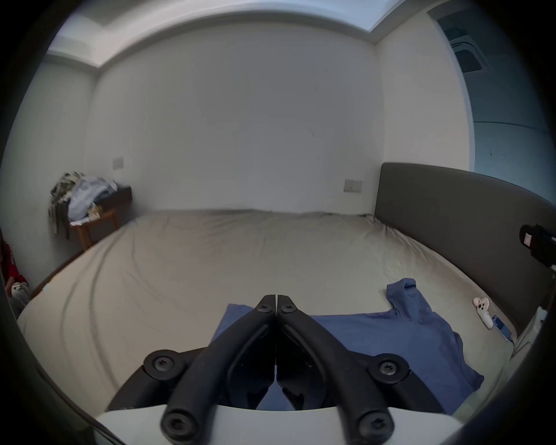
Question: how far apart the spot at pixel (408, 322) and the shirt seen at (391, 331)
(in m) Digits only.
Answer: 0.07

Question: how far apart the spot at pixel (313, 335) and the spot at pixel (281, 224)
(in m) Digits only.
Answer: 0.96

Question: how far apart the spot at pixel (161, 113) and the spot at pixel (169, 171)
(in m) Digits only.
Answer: 0.52

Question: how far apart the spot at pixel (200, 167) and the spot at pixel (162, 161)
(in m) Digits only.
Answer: 0.36

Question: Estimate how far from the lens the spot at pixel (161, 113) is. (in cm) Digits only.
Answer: 93

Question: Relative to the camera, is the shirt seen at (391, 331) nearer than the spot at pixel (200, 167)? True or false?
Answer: true

